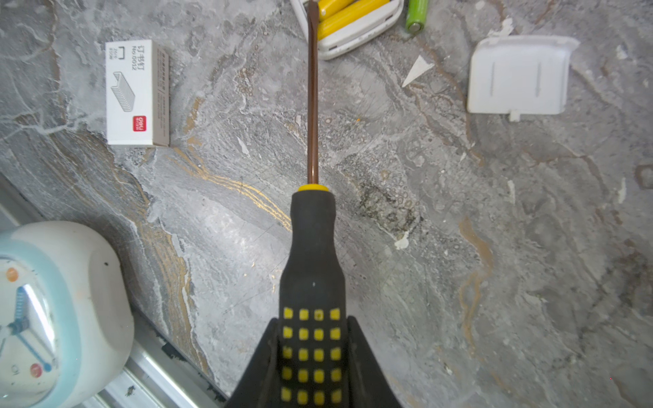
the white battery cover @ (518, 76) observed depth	124 millimetres
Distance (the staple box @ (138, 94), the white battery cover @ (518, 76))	214 millimetres
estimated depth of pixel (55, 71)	158 millimetres
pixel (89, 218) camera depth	156 millimetres
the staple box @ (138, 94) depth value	134 millimetres
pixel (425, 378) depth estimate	134 millimetres
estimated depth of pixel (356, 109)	136 millimetres
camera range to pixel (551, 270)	126 millimetres
